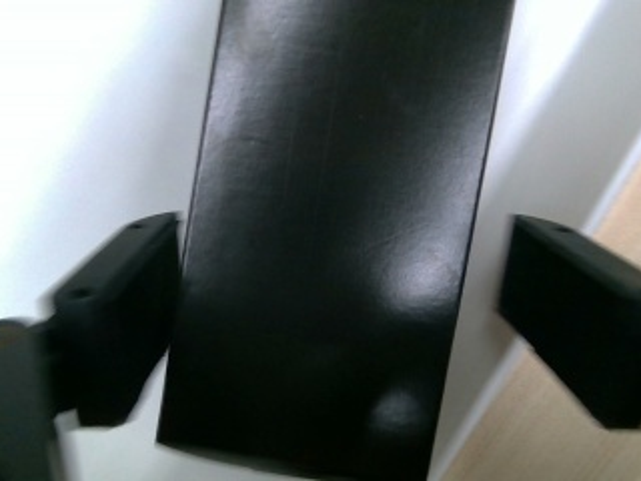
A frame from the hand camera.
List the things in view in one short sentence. A glossy black box, dark gripper fingers, a white surface and a light wood-coloured surface are in view.
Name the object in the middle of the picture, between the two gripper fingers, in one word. Box
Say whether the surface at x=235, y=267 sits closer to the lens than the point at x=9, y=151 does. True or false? True.
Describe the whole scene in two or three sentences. A glossy black rectangular box fills the middle of the view, with light reflecting off its face. Blurry dark gripper fingers reach in from the left and right edges. Behind it is a white surface, with a light wood-coloured surface at the lower right.
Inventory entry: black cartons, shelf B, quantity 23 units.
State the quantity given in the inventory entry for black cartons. The entry gives a quantity of 23 units.
